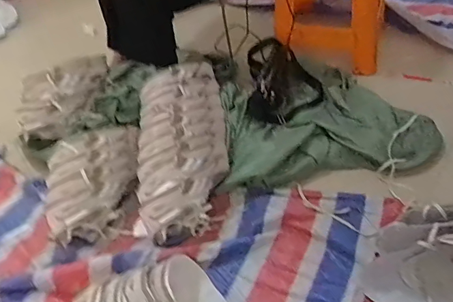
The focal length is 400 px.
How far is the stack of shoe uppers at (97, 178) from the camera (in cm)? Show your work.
Endpoints: (91, 130), (91, 243)
Physical size ≈ 28.8 cm
Size in pixels = 243 - 130 = 113 px
Depth = focal length · physical size / size in pixels = 400 · 28.8 / 113 = 101.9 cm
